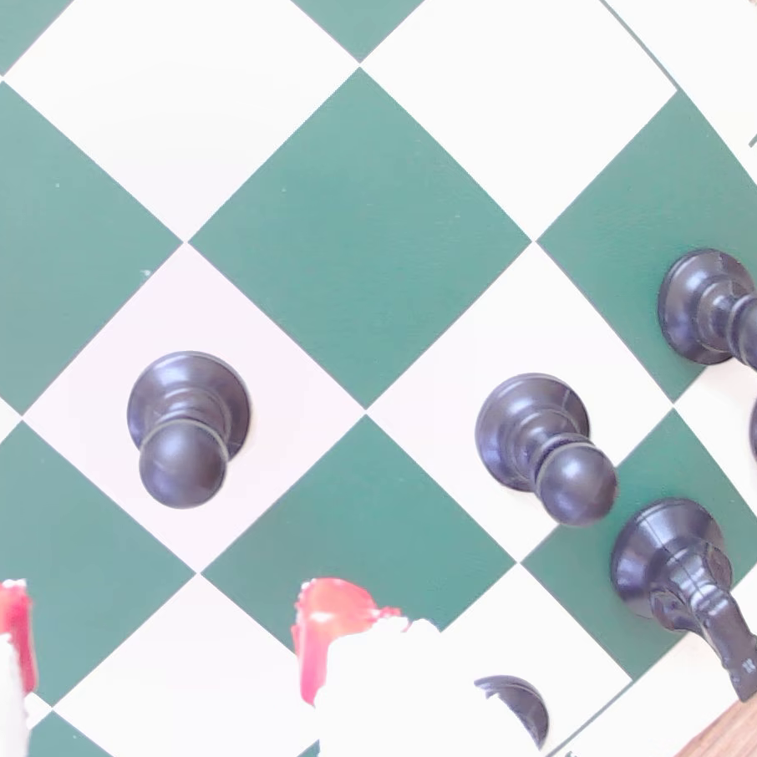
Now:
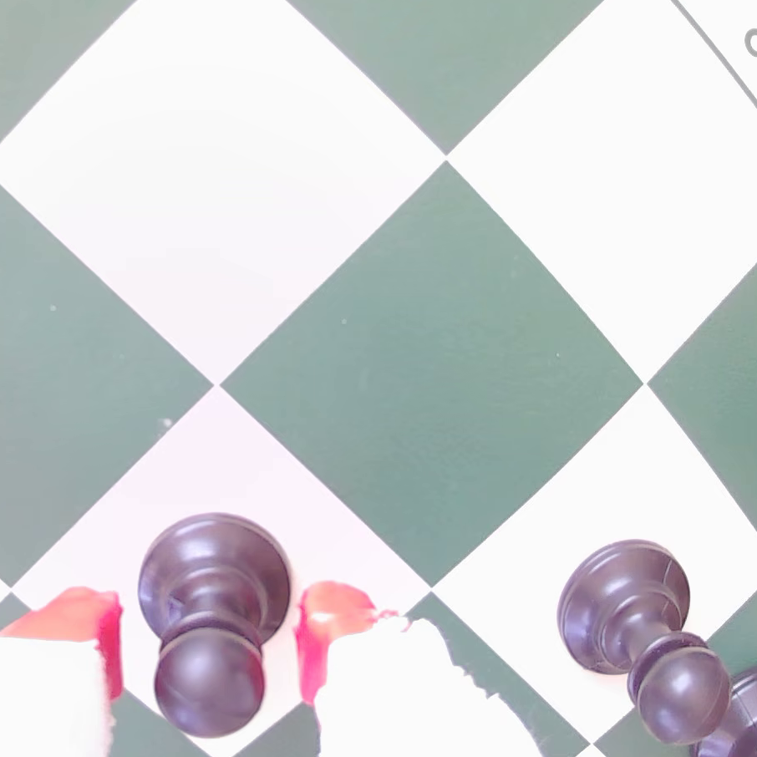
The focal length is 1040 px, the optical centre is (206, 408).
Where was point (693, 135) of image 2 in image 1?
[565, 44]
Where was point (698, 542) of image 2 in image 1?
[594, 379]
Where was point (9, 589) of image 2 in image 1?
[20, 417]
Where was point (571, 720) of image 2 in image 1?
[497, 538]
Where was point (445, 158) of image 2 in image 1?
[359, 65]
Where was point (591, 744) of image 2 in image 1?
[518, 563]
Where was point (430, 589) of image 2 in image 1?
[364, 411]
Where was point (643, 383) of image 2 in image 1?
[532, 241]
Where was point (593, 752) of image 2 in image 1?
[521, 571]
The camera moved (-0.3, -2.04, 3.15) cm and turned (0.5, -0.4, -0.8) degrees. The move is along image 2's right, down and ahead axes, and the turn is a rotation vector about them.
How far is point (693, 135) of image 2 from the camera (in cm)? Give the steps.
Match in image 1: (565, 44)
Lens distortion: too large to triangulate
Depth ≈ 10.9 cm
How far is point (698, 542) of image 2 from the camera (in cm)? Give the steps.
Match in image 1: (594, 379)
Lens distortion: too large to triangulate
Depth ≈ 12.3 cm
